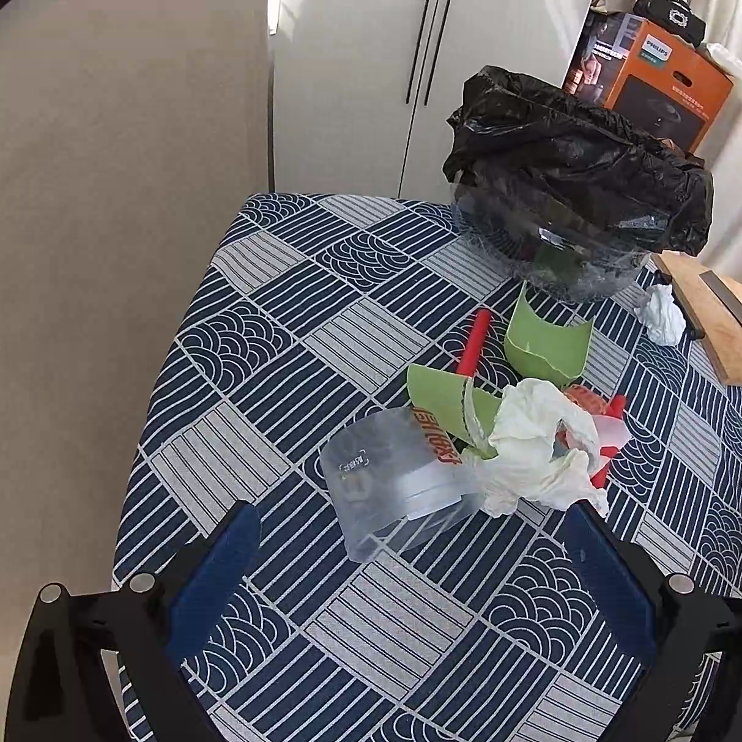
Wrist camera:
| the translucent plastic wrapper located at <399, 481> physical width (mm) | 68 |
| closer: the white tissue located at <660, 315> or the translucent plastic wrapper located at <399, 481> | translucent plastic wrapper |
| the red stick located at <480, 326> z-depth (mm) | 304 |
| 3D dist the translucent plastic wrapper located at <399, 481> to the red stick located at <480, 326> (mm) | 178 |
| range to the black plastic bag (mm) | 222 |
